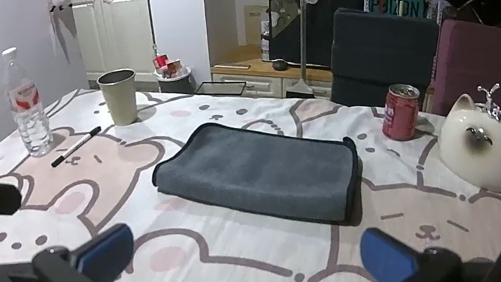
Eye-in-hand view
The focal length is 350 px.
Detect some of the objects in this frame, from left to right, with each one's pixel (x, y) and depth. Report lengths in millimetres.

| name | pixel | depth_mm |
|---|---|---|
| clear plastic bottle | [30, 117] | 587 |
| beige cup | [117, 88] | 669 |
| trash bin | [183, 84] | 2323 |
| gray folded towel | [256, 172] | 546 |
| dark gray chair | [372, 52] | 1181 |
| red soda can | [401, 108] | 581 |

